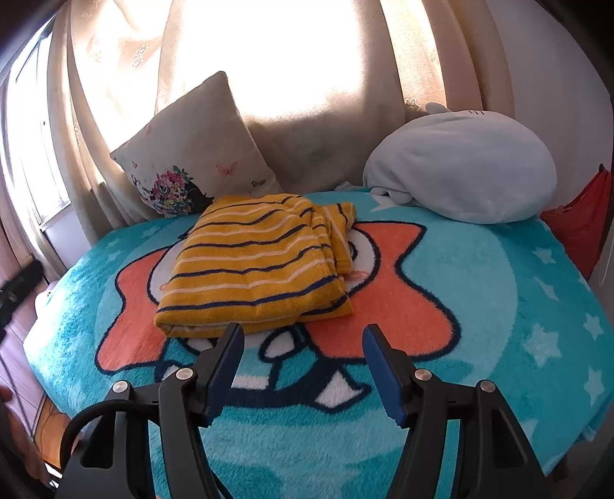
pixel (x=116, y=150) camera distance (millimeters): 383
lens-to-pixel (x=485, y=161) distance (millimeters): 237
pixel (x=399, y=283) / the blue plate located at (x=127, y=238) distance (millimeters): not in frame
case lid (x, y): not in the image
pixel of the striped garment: (x=255, y=265)
